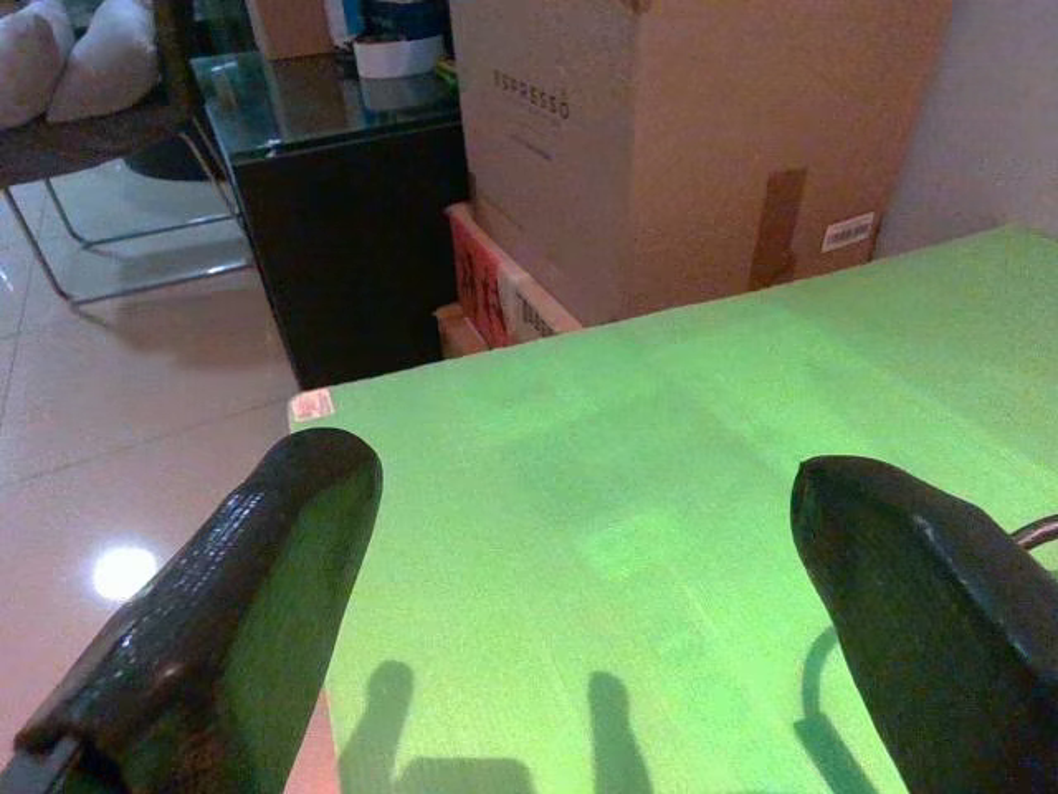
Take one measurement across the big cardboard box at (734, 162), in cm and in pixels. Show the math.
True span ≈ 42.9 cm
Endpoints: (470, 162), (900, 162)
Span in the image = 900 - 470 = 430 px
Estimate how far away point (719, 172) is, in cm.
51.9
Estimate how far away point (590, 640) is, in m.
0.26
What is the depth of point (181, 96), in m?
1.26
